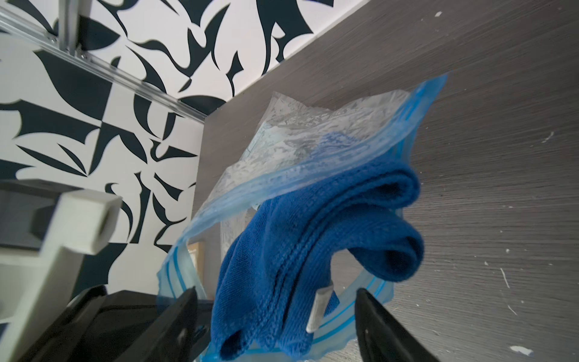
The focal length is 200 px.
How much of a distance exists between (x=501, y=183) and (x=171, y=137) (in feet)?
2.78

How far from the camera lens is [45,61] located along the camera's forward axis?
0.54 meters

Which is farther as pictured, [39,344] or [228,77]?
[228,77]

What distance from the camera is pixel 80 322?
123 millimetres

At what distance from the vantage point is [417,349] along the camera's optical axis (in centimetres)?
6.7

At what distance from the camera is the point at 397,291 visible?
0.842 feet

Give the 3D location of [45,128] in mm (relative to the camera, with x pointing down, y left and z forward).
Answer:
(-131, 603, 522)

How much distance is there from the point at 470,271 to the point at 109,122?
873 millimetres

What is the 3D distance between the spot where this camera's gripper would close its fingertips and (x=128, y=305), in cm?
11.8

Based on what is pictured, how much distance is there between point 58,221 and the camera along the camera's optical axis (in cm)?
10.5

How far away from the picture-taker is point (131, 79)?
0.66 m

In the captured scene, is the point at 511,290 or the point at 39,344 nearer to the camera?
the point at 39,344

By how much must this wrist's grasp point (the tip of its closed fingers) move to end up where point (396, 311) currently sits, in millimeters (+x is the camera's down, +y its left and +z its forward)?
(99, -142, 159)

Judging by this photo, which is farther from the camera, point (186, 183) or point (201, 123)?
point (201, 123)

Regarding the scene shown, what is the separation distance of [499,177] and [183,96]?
831 mm

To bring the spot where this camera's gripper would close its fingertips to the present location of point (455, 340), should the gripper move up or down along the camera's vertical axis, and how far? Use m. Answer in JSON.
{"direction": "down", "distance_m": 0.104}

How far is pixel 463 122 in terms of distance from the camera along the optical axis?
0.25 metres

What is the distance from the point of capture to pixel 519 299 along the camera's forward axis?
191 millimetres

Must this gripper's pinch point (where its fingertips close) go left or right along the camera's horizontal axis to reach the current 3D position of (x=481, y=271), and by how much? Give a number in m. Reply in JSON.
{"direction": "right", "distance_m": 0.206}

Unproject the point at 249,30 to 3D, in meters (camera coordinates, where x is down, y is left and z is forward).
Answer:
(-0.348, 0.072, 0.496)

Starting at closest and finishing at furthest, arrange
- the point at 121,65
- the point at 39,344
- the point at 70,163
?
the point at 39,344
the point at 70,163
the point at 121,65

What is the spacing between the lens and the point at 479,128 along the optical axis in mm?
235

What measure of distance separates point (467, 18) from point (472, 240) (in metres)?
0.27

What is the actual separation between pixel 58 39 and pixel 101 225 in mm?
716

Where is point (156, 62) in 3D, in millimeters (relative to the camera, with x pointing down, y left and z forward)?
(-333, 365, 603)

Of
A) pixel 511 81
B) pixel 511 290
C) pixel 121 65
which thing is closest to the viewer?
pixel 511 290

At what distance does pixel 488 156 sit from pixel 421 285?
15.5 centimetres
